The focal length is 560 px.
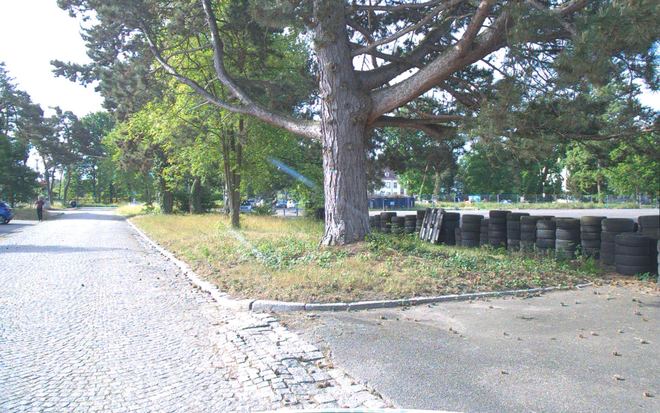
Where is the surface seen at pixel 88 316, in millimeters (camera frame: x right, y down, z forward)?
(-3315, 1443, 7438)

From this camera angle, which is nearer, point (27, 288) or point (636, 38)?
point (636, 38)

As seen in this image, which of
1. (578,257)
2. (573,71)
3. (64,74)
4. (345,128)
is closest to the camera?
(573,71)

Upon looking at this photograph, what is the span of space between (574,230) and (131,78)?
1364cm

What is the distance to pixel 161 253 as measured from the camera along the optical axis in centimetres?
1722

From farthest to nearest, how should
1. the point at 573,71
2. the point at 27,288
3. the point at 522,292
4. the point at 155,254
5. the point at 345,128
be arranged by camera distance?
the point at 155,254
the point at 345,128
the point at 27,288
the point at 522,292
the point at 573,71

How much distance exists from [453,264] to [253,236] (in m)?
9.89

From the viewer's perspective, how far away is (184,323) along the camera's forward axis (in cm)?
714

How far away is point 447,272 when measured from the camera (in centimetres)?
927

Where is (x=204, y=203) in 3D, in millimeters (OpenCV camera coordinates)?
(-11484, 76, 48762)

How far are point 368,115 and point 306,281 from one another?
14.5 ft

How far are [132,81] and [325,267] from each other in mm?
11300

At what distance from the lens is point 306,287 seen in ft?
27.2

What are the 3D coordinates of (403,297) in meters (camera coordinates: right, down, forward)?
(1.00, 1.32, 8.14)

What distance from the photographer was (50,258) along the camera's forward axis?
14.9 m

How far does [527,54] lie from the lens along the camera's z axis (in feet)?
24.5

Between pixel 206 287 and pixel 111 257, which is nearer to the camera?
pixel 206 287

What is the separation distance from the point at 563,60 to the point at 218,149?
1834 cm

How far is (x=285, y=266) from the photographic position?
32.6 ft

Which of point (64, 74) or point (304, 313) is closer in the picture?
point (304, 313)

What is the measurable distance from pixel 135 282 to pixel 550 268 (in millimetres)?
7733

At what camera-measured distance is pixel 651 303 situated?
7889 millimetres

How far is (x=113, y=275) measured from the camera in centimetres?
1155
